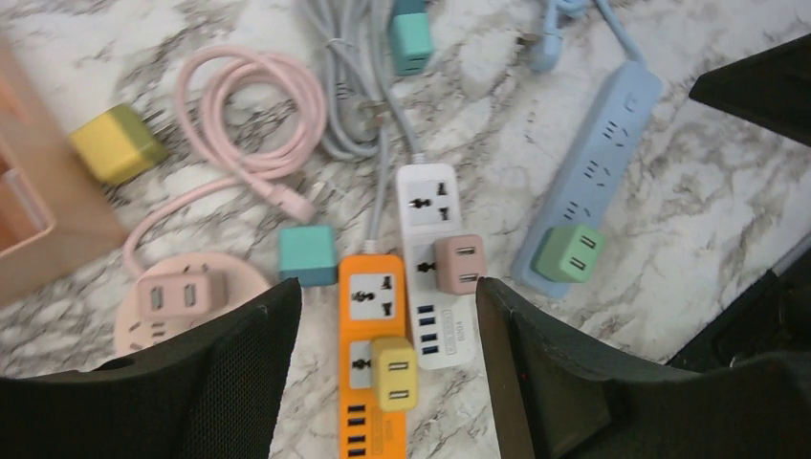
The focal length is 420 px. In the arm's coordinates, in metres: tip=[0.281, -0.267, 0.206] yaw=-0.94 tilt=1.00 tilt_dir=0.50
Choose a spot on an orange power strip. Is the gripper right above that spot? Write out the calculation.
Orange power strip: at (373, 306)
Going straight down, the gripper lands at: (353, 284)
Error right in the picture ≈ 0.015 m
Error up in the picture ≈ -0.016 m
Picture right, in the arm's axes = (cos(yaw), sin(yaw)) = (cos(-0.94), sin(-0.94)) = (0.590, -0.808)
Picture up, in the arm's axes = (-sin(yaw), cos(yaw)) = (0.808, 0.590)
Move = error right × picture right + error up × picture up = 0.015 × (0.590, -0.808) + (-0.016) × (0.808, 0.590) = (-0.004, -0.022) m
New position = tip + move = (0.281, -0.267) + (-0.004, -0.022) = (0.277, -0.289) m
Length of the move = √((-0.004)² + (-0.022)²) = 0.022 m
Lined up (within 0.02 m)? 0.022 ≥ 0.02, so no
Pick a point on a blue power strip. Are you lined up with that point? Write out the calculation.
Blue power strip: at (589, 176)
Going straight down, the gripper lands at: (353, 284)
Error right in the picture ≈ 0.202 m
Error up in the picture ≈ 0.092 m
Picture right, in the arm's axes = (cos(yaw), sin(yaw)) = (cos(-0.94), sin(-0.94)) = (0.590, -0.808)
Picture up, in the arm's axes = (-sin(yaw), cos(yaw)) = (0.808, 0.590)
Move = error right × picture right + error up × picture up = 0.202 × (0.590, -0.808) + 0.092 × (0.808, 0.590) = (0.194, -0.109) m
New position = tip + move = (0.281, -0.267) + (0.194, -0.109) = (0.475, -0.376) m
Length of the move = √(0.194² + (-0.109)²) = 0.223 m
Lined up (within 0.02 m)? 0.223 ≥ 0.02, so no
